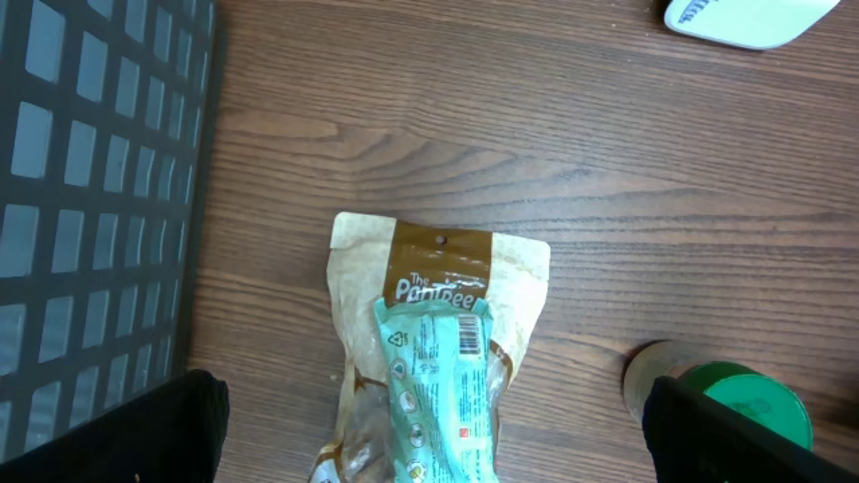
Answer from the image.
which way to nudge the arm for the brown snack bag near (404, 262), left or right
left
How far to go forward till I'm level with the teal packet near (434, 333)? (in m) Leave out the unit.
0.144
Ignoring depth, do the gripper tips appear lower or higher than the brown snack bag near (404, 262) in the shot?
lower
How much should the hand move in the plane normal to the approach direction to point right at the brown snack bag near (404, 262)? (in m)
left 0.017, down 0.068
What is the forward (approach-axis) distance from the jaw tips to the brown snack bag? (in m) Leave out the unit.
0.186
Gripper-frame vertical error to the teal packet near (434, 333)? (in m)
down 0.095
